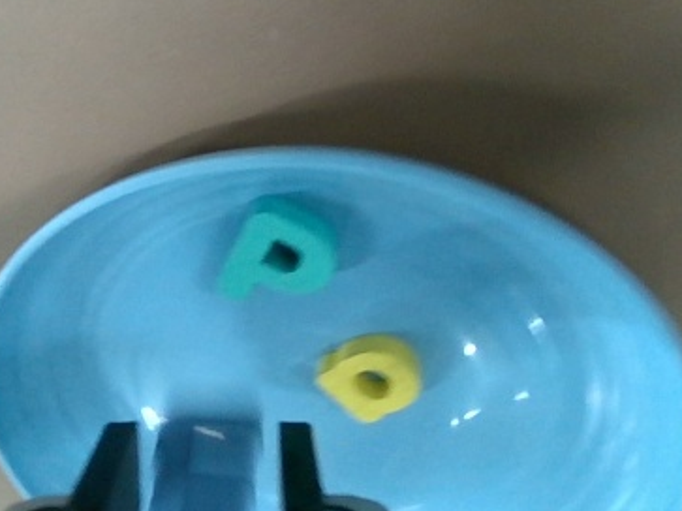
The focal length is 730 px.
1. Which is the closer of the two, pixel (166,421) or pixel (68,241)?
pixel (68,241)
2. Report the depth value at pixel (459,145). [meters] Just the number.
0.173
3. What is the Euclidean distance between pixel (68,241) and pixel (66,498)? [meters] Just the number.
0.071
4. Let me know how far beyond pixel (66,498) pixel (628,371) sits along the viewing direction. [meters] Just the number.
0.061
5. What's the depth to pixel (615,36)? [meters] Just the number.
0.157
